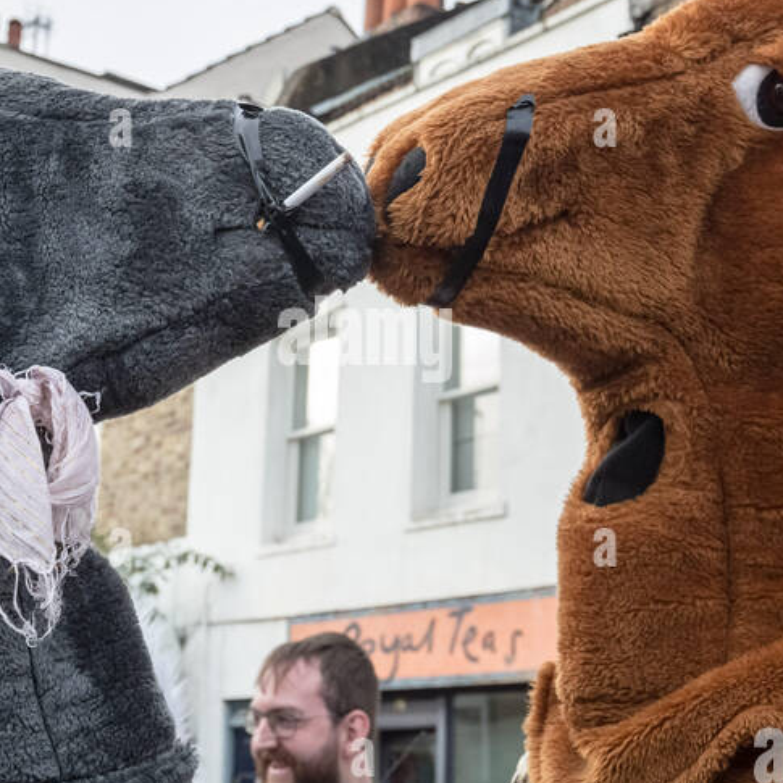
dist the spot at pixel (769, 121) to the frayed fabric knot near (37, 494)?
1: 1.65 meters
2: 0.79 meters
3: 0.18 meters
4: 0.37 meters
2
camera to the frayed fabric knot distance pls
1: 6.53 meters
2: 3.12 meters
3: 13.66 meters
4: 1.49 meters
4
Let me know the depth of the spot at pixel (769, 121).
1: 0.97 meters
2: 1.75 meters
2
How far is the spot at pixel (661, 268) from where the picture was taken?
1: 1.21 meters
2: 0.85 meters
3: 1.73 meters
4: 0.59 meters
3
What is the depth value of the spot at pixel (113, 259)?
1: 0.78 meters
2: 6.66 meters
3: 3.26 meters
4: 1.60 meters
4
